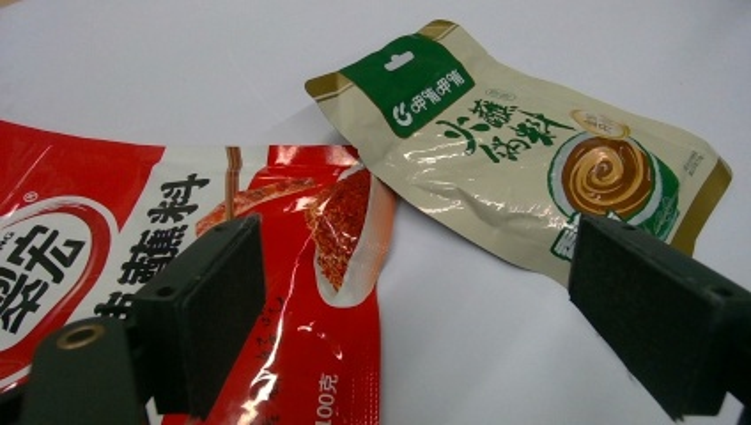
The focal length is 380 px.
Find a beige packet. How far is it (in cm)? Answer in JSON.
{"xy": [502, 151], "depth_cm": 18.3}
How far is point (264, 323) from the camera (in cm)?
12.9
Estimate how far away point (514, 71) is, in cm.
23.3
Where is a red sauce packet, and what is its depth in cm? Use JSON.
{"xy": [110, 204], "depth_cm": 17.7}
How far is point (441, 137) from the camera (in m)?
0.192
